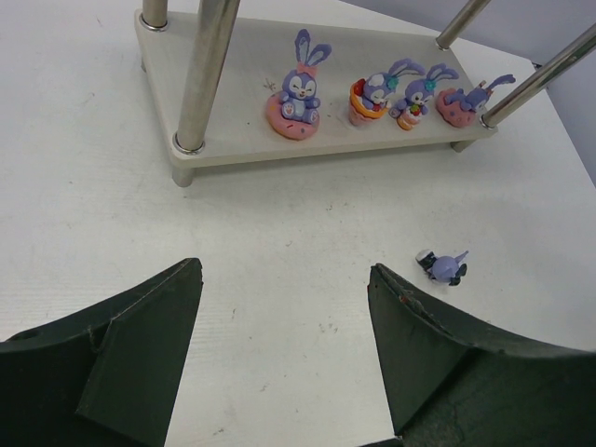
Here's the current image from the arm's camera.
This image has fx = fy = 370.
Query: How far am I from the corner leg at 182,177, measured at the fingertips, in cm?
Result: Approx. 27 centimetres
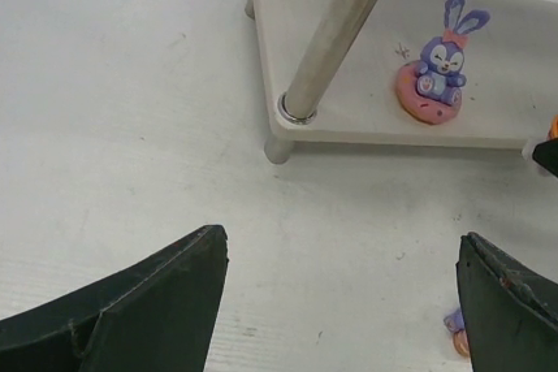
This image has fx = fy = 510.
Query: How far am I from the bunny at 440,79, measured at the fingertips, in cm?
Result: Approx. 30 centimetres
